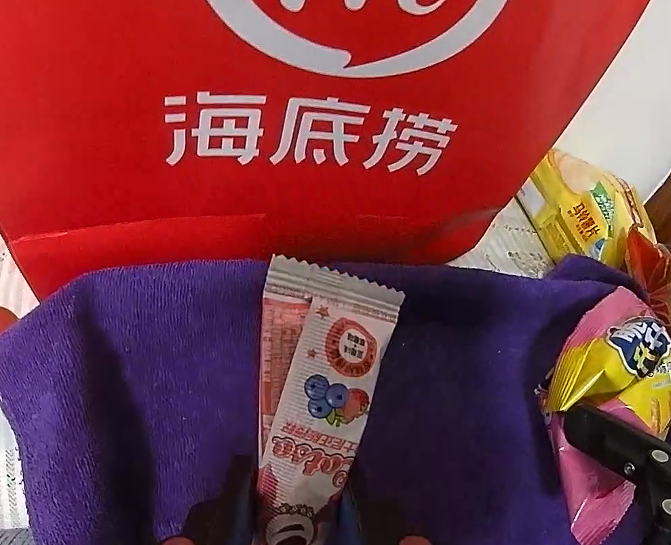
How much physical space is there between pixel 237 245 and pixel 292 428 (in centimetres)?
8.8

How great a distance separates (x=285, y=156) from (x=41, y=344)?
103mm

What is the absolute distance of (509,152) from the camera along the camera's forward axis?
157mm

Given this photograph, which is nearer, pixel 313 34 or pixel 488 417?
pixel 313 34

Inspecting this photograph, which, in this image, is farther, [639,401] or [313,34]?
[639,401]

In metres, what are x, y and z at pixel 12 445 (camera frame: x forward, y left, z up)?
(0.117, 0.127, -0.061)

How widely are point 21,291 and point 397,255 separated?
0.184 meters

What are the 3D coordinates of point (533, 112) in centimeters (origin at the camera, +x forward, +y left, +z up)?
(14.0, -7.6, 6.5)

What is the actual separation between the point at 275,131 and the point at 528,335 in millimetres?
163

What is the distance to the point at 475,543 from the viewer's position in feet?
0.453

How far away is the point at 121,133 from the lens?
0.107m

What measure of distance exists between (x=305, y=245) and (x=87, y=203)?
87mm

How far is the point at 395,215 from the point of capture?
0.173m

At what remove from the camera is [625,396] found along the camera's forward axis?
0.448 feet

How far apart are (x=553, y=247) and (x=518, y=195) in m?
0.053

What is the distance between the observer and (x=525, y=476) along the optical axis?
16.4 cm

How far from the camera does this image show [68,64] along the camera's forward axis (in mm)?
82

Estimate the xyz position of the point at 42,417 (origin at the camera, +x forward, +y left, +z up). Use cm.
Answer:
(10.1, 9.1, -4.1)

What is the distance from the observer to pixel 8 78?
7.6 centimetres

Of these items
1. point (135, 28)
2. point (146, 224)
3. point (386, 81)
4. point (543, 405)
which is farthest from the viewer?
point (543, 405)

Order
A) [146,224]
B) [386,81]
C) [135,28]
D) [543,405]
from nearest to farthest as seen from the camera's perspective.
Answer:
[135,28] → [386,81] → [146,224] → [543,405]

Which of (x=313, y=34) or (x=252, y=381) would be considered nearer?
(x=313, y=34)

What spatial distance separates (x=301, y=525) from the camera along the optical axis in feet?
0.291
